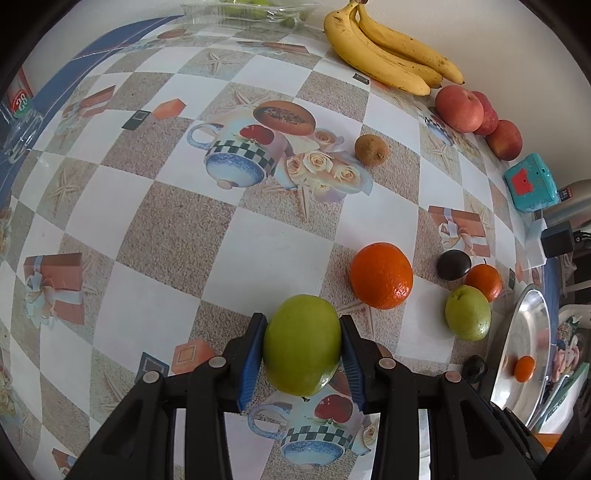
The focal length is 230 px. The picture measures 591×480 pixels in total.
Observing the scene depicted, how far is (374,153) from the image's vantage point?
0.490ft

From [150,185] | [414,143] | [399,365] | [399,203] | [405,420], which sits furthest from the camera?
[414,143]

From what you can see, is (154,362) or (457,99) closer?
(154,362)

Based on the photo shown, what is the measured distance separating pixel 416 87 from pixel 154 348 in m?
0.366

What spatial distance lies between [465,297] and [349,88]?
8.97 inches

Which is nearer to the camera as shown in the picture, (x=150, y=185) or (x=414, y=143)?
(x=150, y=185)

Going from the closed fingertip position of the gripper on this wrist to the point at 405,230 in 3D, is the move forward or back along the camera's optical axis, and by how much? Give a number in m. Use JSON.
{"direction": "forward", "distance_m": 0.032}

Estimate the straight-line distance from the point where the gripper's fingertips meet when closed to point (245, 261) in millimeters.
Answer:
47

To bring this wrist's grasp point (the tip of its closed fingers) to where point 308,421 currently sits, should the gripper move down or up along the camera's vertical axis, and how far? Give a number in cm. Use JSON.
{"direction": "down", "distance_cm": 6.7}

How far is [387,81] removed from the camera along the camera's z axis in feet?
0.654

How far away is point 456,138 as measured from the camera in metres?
0.219

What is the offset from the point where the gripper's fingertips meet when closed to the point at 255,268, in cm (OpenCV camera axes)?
(-2.6, -3.0, 0.2)

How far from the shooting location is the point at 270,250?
136mm

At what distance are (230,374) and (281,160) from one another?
13.8cm

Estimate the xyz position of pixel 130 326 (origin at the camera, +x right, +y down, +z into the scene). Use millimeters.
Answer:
(-103, 40, 106)

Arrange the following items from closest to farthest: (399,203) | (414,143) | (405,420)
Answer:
(405,420), (399,203), (414,143)

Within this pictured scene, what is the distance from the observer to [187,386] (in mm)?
67

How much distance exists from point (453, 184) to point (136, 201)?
11.27 inches

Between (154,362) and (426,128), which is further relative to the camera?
(426,128)

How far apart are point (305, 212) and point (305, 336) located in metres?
0.083

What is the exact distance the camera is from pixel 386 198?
0.538 feet

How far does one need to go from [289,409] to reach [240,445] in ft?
0.139

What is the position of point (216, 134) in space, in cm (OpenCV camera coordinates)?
(-6.2, -9.5, 14.4)

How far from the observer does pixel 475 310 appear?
12.6cm

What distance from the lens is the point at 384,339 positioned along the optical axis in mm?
141

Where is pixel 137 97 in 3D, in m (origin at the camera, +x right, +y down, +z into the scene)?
(-0.159, -0.160, 0.135)

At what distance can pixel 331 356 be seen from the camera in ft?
0.311
